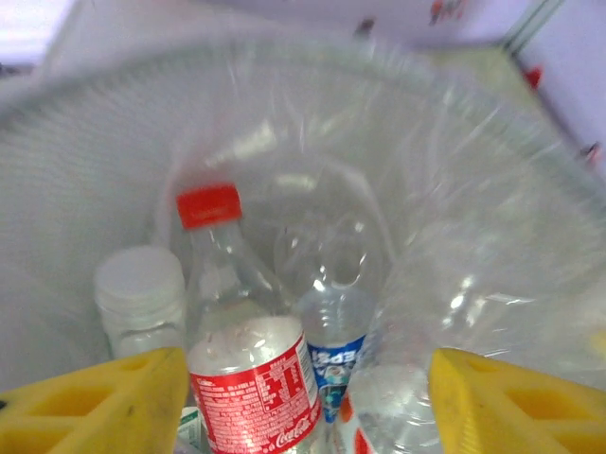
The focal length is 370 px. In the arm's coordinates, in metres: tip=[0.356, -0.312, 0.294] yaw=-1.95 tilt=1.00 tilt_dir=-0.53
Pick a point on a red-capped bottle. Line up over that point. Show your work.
Red-capped bottle: at (253, 382)
Where the gripper would land: (263, 373)
Gap right in the image: about -0.004 m
Gap up in the image: about -0.004 m
Image right, in the arm's axes = (cos(yaw), sin(yaw)) = (cos(-1.95), sin(-1.95)) = (-0.370, -0.929)
Image up, in the arm's axes = (-sin(yaw), cos(yaw)) = (0.929, -0.370)
Move = gap right * image right + gap up * image up = -0.004 * (-0.370, -0.929) + (-0.004) * (0.929, -0.370) = (-0.002, 0.005) m
Goal = tip + move = (0.356, -0.312) + (-0.002, 0.005) = (0.354, -0.307) m
Distance to move = sqrt((-0.002)^2 + 0.005^2) = 0.005 m
Lined up before the move (within 0.02 m)? 0.005 < 0.02, so yes
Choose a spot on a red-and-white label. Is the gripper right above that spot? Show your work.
Red-and-white label: at (261, 409)
Where the gripper would land: (263, 373)
Gap right in the image: about 0.001 m
Gap up in the image: about -0.014 m
Image right, in the arm's axes = (cos(yaw), sin(yaw)) = (cos(-1.95), sin(-1.95)) = (-0.370, -0.929)
Image up, in the arm's axes = (-sin(yaw), cos(yaw)) = (0.929, -0.370)
Move = gap right * image right + gap up * image up = 0.001 * (-0.370, -0.929) + (-0.014) * (0.929, -0.370) = (-0.013, 0.004) m
Goal = tip + move = (0.356, -0.312) + (-0.013, 0.004) = (0.343, -0.308) m
Distance to move = sqrt((-0.013)^2 + 0.004^2) = 0.014 m
Lined up (within 0.02 m)? 0.014 < 0.02, so yes
